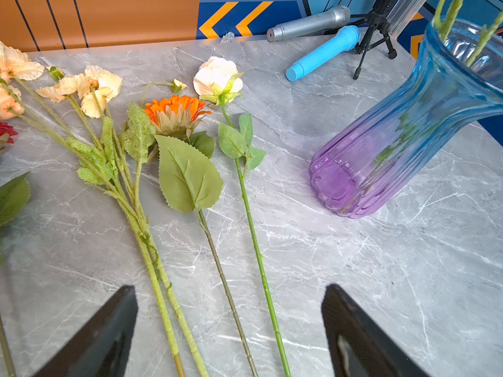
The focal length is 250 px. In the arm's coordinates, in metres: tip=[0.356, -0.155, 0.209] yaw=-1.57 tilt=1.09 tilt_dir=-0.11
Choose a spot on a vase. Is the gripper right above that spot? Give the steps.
Vase: pixel (370, 160)
Where the gripper would land: (190, 326)
Error right in the picture ≈ 0.180 m
Error up in the picture ≈ 0.145 m
Picture right, in the arm's axes = (cos(yaw), sin(yaw)) = (cos(-1.57), sin(-1.57)) = (0.001, -1.000)
Picture up, in the arm's axes = (-sin(yaw), cos(yaw)) = (1.000, 0.001)
Move = error right × picture right + error up × picture up = 0.180 × (0.001, -1.000) + 0.145 × (1.000, 0.001) = (0.145, -0.180) m
New position = tip + move = (0.356, -0.155) + (0.145, -0.180) = (0.501, -0.335) m
Length of the move = √(0.145² + (-0.180)²) = 0.231 m
Lined up (within 0.02 m)? 0.231 ≥ 0.02, so no
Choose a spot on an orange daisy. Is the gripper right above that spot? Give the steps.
Orange daisy: pixel (176, 115)
Where the gripper would land: (190, 326)
Error right in the picture ≈ -0.042 m
Error up in the picture ≈ 0.196 m
Picture right, in the arm's axes = (cos(yaw), sin(yaw)) = (cos(-1.57), sin(-1.57)) = (0.001, -1.000)
Picture up, in the arm's axes = (-sin(yaw), cos(yaw)) = (1.000, 0.001)
Move = error right × picture right + error up × picture up = -0.042 × (0.001, -1.000) + 0.196 × (1.000, 0.001) = (0.196, 0.042) m
New position = tip + move = (0.356, -0.155) + (0.196, 0.042) = (0.552, -0.113) m
Length of the move = √(0.196² + 0.042²) = 0.200 m
Lined up (within 0.02 m)? 0.200 ≥ 0.02, so no
